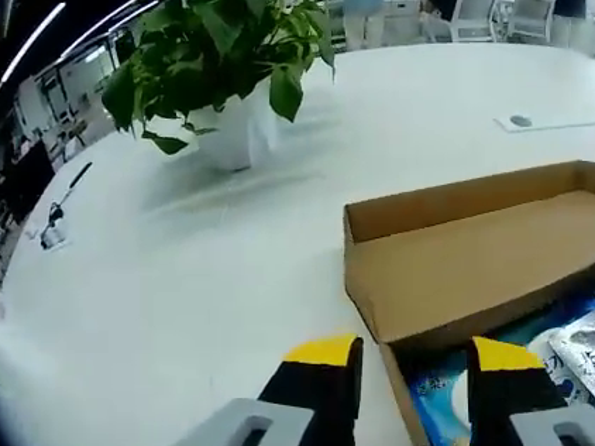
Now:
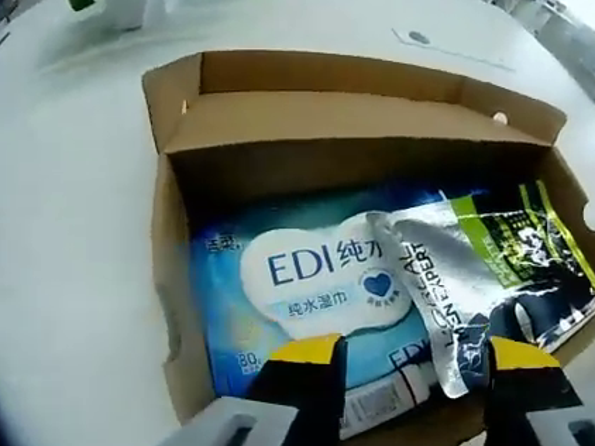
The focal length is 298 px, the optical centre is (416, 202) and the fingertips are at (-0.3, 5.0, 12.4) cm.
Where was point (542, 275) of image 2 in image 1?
out of view
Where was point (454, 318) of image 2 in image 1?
out of view
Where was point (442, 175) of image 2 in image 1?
out of view
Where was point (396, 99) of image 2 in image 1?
[531, 205]
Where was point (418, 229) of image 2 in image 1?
[588, 337]
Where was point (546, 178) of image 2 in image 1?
out of view
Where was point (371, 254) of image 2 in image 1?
[555, 367]
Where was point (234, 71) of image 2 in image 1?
[379, 218]
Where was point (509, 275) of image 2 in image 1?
out of view
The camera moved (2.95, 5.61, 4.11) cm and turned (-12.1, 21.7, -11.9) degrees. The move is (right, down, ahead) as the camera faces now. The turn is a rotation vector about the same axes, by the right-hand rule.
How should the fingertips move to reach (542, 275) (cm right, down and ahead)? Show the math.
Match in image 1: out of view, so can't triangulate
Depth ~ 18.7 cm
Right of the camera ~ 8.7 cm
Down from the camera ~ 5.0 cm
Offset = (right, down, depth) - fingertips = (8.7, 5.0, 18.7) - (-0.3, 5.0, 12.4) = (9.0, 0.0, 6.3) cm
Between the fingers? no
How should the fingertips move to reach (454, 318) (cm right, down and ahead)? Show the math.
Match in image 1: out of view, so can't triangulate
Depth ~ 14.8 cm
Right of the camera ~ 2.0 cm
Down from the camera ~ 6.1 cm
Offset = (right, down, depth) - fingertips = (2.0, 6.1, 14.8) - (-0.3, 5.0, 12.4) = (2.3, 1.1, 2.4) cm
Between the fingers? no
